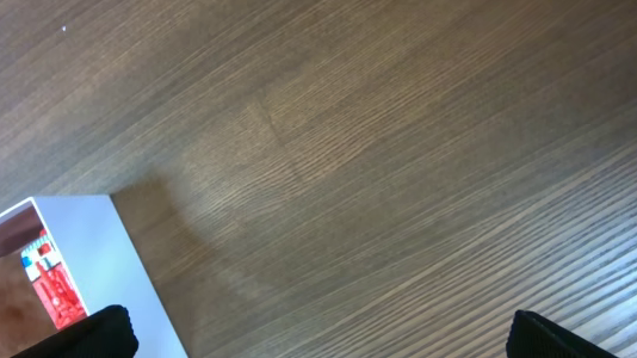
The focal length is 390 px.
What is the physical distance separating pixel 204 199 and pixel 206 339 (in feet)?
0.444

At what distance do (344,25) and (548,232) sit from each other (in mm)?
259

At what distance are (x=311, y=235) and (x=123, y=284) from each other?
17.4 centimetres

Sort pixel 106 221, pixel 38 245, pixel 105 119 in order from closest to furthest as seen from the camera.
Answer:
pixel 38 245, pixel 106 221, pixel 105 119

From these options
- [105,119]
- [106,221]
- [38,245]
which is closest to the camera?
[38,245]

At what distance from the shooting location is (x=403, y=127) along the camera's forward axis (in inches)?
13.80

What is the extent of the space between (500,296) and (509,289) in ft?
0.034

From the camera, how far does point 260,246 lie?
36.7 centimetres

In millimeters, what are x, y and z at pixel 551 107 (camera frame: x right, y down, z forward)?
(202, -62, 333)

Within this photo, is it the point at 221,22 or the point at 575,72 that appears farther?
the point at 221,22

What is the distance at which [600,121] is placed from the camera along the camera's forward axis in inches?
12.90

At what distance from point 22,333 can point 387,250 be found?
1.056 feet

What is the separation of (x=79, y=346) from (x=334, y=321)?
0.304 meters

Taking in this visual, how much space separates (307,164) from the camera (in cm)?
36.2

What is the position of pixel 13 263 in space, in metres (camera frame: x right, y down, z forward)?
(-0.266, 0.073, 0.334)

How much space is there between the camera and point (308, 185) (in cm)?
36.2

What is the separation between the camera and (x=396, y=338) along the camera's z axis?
0.347 metres

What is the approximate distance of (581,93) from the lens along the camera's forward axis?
330mm

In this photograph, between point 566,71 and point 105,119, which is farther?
point 105,119

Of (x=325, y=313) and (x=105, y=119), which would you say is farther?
(x=105, y=119)

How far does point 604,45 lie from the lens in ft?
1.079

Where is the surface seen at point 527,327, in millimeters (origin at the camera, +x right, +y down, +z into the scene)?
(47, 34, 86)

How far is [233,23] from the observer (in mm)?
376
